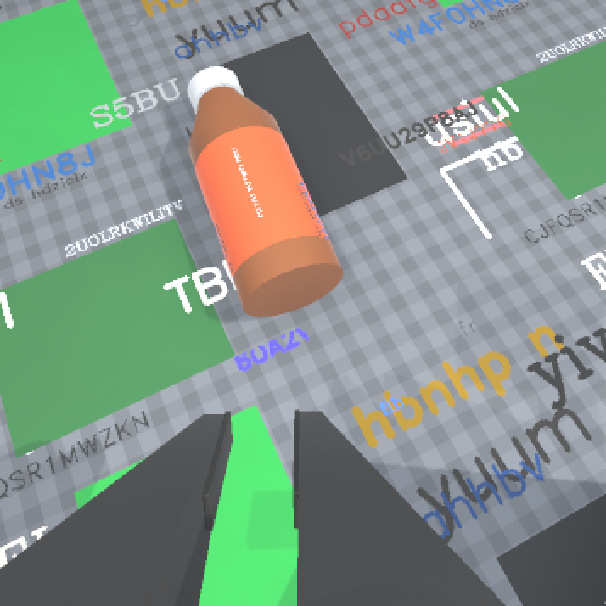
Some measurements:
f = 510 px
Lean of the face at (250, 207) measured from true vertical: 74 degrees
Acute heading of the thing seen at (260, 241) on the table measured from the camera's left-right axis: 70 degrees
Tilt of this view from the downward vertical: 21 degrees
